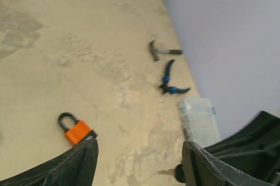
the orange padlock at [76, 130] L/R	Left
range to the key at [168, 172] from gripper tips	0.393m
